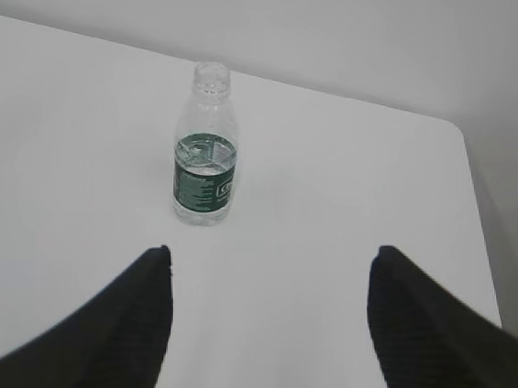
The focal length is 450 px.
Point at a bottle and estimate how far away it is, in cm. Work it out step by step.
Pixel: (206, 142)
Edges: (175, 141), (237, 146)
Span in pixels = √((237 - 175)² + (146 - 141)²) = 62 px
True span ≈ 5.6 cm
Depth = focal length × true span / span in pixels = 450 × 5.6 / 62 = 40.6 cm
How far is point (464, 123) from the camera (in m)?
0.687
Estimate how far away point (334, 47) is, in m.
0.644
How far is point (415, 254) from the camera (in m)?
0.489
